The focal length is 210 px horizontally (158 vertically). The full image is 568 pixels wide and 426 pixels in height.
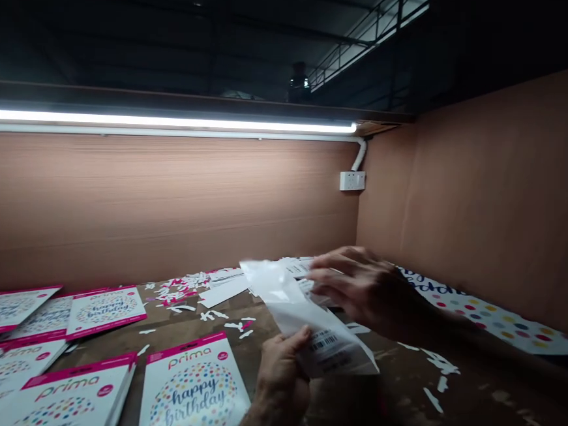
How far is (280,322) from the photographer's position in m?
0.289

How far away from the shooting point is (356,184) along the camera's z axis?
31.13 inches

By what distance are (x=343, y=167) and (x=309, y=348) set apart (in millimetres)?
705

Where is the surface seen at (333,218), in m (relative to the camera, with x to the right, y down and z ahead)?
(0.196, 0.029, 0.852)

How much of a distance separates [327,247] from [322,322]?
0.617 metres

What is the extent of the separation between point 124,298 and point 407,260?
2.748ft

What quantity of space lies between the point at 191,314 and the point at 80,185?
51.8cm

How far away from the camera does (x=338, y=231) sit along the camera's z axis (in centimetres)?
88.2

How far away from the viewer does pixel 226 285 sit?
0.584m

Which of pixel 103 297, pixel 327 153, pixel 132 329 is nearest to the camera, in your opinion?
pixel 132 329

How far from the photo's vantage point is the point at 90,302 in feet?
1.547

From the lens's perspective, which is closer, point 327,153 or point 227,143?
point 227,143

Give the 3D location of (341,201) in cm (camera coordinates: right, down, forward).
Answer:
(22.2, -6.2, 83.2)

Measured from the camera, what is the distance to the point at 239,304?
0.507 meters

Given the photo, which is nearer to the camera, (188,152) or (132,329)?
(132,329)

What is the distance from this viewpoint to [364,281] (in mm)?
180

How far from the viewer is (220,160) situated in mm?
613

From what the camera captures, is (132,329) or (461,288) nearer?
(132,329)

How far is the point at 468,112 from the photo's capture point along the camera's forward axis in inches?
19.59

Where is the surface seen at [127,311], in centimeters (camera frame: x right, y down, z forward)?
(-37.5, 31.5, 45.4)

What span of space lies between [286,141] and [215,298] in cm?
64.4

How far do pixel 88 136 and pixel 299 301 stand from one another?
0.666 metres

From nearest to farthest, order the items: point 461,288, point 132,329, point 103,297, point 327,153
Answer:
point 132,329 → point 103,297 → point 461,288 → point 327,153
